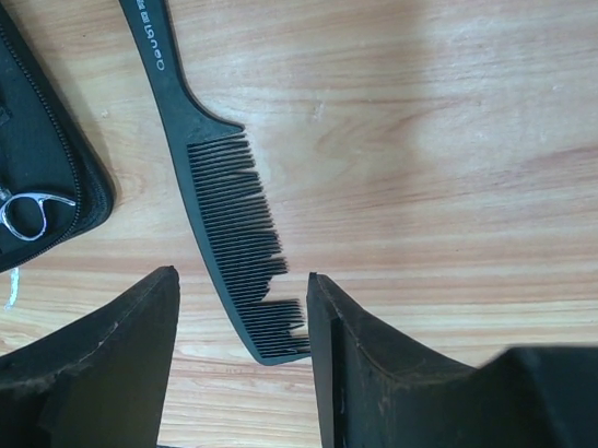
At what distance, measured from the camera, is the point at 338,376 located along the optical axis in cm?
9.2

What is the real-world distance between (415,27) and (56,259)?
195mm

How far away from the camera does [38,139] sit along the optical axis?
0.621ft

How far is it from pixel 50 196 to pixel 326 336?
148 millimetres

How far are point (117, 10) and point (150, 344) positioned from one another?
128 mm

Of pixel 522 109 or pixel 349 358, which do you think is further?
pixel 522 109

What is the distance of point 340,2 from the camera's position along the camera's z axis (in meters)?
0.15

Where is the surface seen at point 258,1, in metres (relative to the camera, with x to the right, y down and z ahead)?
(-0.014, -0.076, 0.159)

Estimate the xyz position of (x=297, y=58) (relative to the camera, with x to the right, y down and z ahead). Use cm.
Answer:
(-0.1, -5.8, 16.5)

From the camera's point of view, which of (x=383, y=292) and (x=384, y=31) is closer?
(x=384, y=31)

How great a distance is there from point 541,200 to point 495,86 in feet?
0.14

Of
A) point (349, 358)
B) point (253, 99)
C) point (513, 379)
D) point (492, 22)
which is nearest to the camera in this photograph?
point (513, 379)

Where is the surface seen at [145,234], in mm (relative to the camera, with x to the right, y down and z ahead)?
(-71, 5, 211)

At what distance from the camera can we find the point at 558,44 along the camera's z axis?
0.15 m

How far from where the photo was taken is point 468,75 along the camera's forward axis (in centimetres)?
15.9

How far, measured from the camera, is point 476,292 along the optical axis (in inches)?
7.58

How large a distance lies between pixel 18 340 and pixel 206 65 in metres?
0.20

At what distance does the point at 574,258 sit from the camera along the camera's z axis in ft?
0.59

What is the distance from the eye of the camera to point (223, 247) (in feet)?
0.67

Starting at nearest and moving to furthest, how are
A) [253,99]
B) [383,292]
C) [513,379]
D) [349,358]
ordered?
[513,379]
[349,358]
[253,99]
[383,292]

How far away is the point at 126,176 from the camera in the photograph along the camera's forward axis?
19.9 centimetres

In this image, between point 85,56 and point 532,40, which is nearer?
point 532,40
